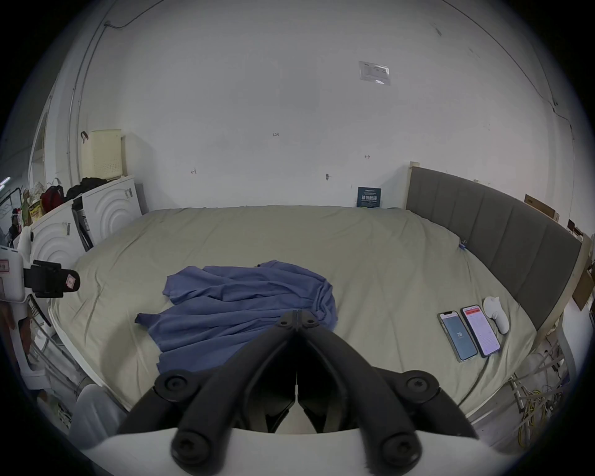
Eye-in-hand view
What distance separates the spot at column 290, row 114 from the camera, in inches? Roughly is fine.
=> Roughly 37 inches.
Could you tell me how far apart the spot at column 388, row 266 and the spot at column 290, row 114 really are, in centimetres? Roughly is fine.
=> I'd say 104 centimetres.
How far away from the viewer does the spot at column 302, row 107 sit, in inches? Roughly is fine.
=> Its depth is about 36 inches.
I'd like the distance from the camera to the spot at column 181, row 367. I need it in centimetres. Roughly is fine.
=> I'd say 20 centimetres.
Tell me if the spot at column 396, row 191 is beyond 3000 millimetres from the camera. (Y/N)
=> N
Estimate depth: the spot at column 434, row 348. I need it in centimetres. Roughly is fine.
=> Roughly 24 centimetres.
